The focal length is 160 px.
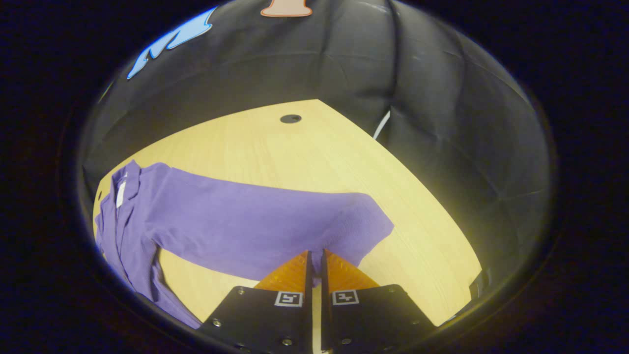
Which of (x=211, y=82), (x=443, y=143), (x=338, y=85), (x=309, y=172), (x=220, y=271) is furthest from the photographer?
(x=338, y=85)

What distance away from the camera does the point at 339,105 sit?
51.2 centimetres

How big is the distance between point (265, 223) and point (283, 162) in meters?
0.122

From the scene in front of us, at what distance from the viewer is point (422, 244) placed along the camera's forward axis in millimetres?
154

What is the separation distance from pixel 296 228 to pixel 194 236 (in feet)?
0.436

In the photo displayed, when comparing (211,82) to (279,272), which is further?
(211,82)

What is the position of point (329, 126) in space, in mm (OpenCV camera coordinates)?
(33, -140, 337)

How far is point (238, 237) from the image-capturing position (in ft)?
0.503

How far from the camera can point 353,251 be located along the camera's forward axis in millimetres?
154

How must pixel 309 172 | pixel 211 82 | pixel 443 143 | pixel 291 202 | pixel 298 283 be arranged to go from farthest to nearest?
pixel 443 143
pixel 211 82
pixel 309 172
pixel 291 202
pixel 298 283

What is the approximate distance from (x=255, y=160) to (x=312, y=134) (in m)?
0.131

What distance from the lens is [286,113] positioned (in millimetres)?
390

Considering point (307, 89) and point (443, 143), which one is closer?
point (443, 143)

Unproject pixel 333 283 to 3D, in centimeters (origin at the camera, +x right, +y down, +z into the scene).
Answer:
(1.2, 7.6, 8.2)

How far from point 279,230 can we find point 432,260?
0.658 feet

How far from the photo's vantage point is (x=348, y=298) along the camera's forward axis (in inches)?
2.40

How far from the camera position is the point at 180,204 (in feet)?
0.559

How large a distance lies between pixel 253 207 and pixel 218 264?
0.093 metres

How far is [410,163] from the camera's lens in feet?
1.607

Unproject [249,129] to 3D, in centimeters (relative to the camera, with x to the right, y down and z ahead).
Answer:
(-15.5, -13.9, 33.0)

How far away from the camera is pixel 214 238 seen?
147 millimetres

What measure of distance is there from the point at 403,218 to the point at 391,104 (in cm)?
49.1

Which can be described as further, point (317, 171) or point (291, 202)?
point (317, 171)
